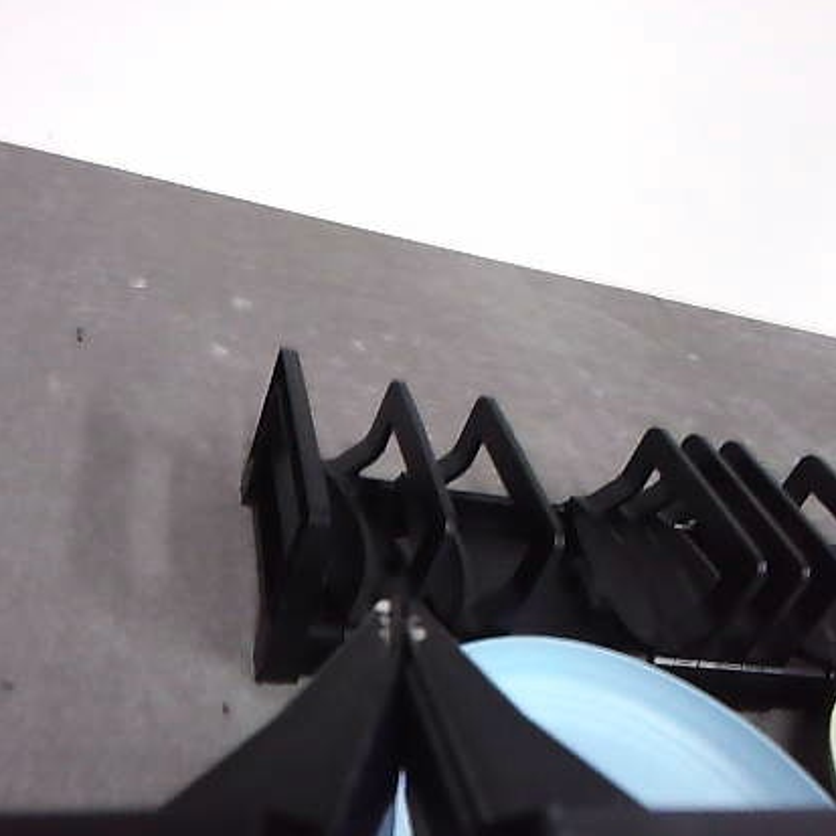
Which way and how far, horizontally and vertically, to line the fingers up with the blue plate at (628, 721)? Just 93mm right and 167mm down.
